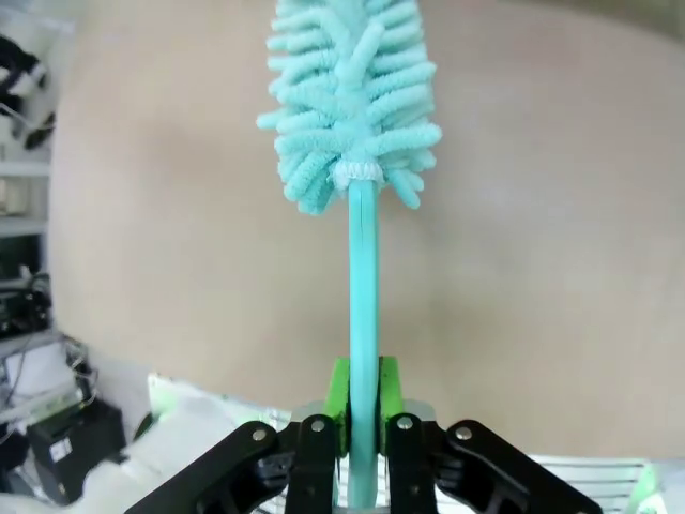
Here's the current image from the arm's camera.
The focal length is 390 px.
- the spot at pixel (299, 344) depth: 35.7 cm
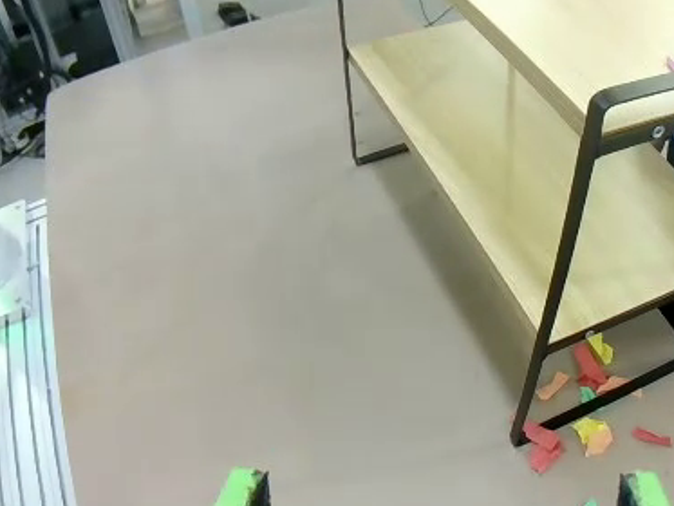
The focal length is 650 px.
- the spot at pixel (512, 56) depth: 33.5 cm
